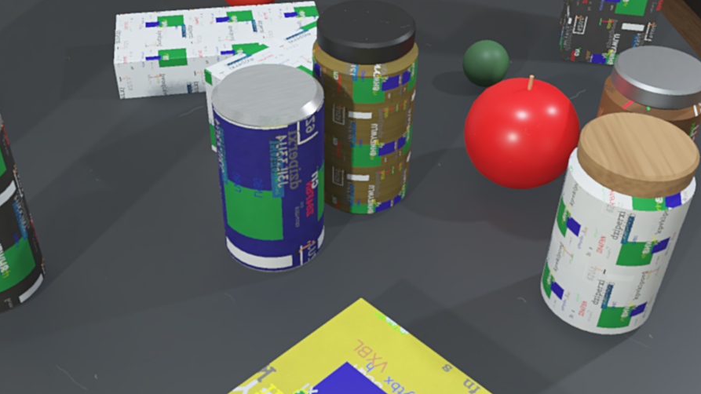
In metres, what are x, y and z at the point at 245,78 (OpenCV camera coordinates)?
(-0.063, -0.071, 0.494)

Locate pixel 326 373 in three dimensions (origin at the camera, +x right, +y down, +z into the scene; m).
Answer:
(-0.013, 0.094, 0.439)

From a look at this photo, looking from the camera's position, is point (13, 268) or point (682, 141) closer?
point (682, 141)

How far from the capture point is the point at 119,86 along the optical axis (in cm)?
68.9

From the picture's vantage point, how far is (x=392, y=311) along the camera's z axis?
0.516m

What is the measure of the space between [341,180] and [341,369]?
0.160 metres

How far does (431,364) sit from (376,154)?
0.159m

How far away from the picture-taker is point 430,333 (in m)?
0.502

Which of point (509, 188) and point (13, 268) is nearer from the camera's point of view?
point (13, 268)

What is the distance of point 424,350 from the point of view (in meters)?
0.453

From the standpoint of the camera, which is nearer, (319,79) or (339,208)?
(319,79)

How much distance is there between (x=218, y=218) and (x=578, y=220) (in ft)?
0.819

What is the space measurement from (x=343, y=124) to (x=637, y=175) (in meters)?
0.190

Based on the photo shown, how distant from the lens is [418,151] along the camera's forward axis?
64.8cm

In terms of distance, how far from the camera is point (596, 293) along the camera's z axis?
0.479m

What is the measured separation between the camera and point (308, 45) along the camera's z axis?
0.626 m

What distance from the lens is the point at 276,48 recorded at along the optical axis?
622 mm
